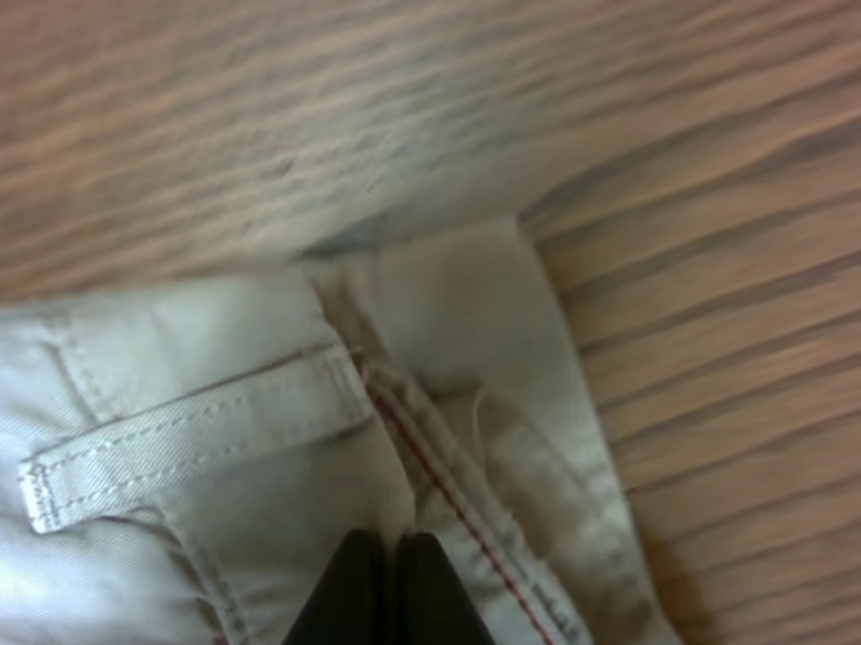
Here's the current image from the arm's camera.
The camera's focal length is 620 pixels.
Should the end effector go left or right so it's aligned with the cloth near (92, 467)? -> left
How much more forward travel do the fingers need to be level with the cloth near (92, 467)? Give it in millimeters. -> 27
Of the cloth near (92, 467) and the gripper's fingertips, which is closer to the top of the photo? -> the cloth near (92, 467)
